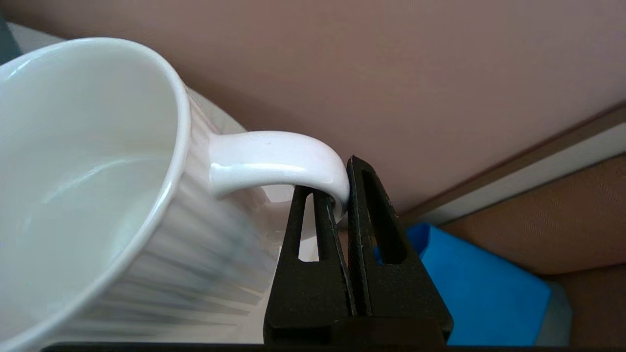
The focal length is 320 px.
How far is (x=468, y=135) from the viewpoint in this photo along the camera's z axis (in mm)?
387

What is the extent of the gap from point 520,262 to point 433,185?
202 mm

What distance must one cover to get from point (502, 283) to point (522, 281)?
0.044 metres

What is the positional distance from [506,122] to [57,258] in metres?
0.408

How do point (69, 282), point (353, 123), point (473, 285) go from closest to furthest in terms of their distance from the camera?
point (69, 282) < point (353, 123) < point (473, 285)

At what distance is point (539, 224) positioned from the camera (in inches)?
16.95

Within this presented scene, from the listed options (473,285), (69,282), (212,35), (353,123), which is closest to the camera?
(69,282)

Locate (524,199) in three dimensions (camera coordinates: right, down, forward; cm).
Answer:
(29.4, 3.1, 43.7)

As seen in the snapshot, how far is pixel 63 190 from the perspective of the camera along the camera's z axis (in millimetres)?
120

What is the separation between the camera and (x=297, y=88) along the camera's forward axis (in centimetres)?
35.5

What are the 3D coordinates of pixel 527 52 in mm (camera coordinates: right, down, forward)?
(188, -110, 275)

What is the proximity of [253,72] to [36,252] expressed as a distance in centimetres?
27.2

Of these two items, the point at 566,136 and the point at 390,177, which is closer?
the point at 566,136

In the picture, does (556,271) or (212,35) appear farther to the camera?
(556,271)

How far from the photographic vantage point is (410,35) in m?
0.278

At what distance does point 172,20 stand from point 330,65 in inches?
6.18

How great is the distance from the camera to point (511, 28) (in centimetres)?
25.7

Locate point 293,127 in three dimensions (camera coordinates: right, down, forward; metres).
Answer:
(-0.028, -0.066, 0.422)

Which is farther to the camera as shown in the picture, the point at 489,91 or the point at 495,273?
the point at 495,273

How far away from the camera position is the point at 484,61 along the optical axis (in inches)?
11.40

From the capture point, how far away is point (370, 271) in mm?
80

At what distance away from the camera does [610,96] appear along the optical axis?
0.305 metres

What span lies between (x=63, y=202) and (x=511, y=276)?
2.027ft
